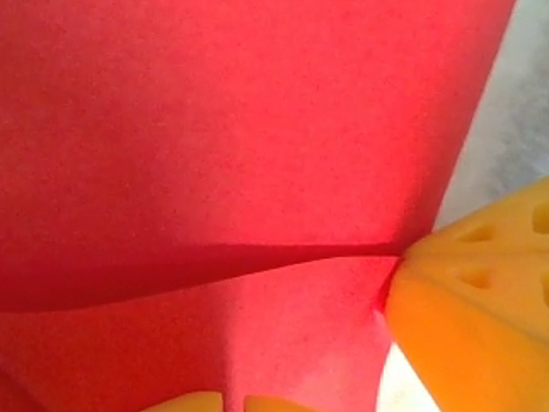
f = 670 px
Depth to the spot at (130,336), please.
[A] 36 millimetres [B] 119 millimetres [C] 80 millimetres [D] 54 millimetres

[C]

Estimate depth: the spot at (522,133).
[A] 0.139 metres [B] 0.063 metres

[A]

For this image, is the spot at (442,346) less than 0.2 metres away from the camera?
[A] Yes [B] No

[A]

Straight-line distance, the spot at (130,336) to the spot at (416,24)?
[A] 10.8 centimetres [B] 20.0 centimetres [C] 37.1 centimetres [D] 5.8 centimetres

[D]

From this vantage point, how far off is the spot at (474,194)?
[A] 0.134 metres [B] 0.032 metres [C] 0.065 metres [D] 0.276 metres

[A]

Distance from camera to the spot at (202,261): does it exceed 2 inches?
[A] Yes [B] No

[A]

